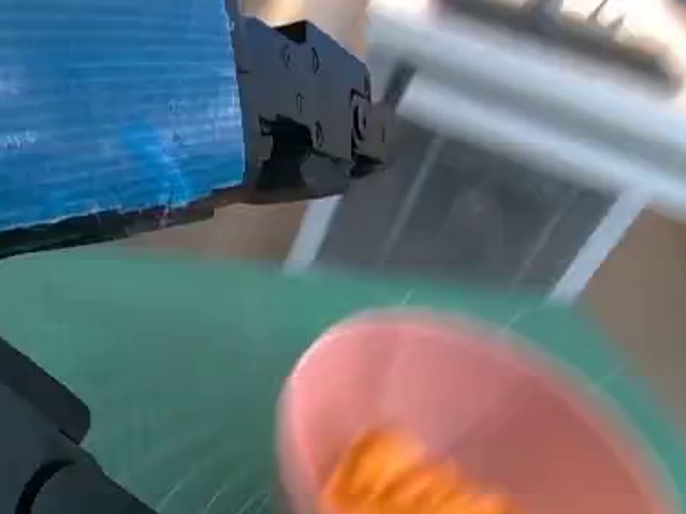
### farther from camera: the spot at 196,286 than the bowl near 568,502? Format: JSON
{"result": true}

